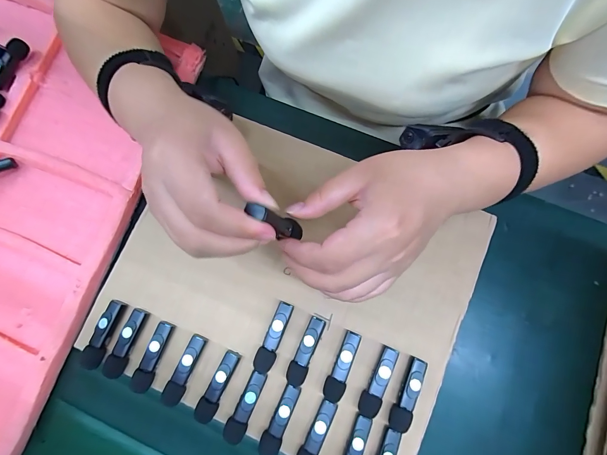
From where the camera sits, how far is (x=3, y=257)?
34.5 cm

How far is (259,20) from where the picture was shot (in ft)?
0.90

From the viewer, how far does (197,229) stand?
0.17 metres

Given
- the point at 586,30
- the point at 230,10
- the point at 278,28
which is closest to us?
the point at 586,30

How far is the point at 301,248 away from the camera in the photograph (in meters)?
0.20

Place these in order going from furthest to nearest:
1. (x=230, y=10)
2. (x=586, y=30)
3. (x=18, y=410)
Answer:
(x=230, y=10), (x=18, y=410), (x=586, y=30)

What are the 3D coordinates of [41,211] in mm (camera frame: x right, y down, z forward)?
(-298, -19, 354)

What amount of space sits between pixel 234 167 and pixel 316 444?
25.4cm

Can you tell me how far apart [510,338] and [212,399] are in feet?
1.02

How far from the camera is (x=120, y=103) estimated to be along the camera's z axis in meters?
0.24

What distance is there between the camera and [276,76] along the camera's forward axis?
43.2 centimetres

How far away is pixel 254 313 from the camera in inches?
12.54

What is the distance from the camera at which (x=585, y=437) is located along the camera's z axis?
304 millimetres

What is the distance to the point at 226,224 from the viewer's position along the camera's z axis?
0.18 m

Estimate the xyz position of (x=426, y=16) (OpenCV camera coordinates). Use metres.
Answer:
(0.085, -0.146, 0.216)

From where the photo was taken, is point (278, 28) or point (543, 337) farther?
point (543, 337)

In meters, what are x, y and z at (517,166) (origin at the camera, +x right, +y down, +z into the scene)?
(0.162, -0.046, 0.236)

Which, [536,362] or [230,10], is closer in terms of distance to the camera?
[536,362]

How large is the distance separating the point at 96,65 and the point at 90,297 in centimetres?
23.5

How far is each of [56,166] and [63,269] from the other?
0.392 feet

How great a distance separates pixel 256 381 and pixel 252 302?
0.240 feet

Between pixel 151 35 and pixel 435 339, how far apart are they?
0.42 metres

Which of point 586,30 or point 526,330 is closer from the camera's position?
point 586,30
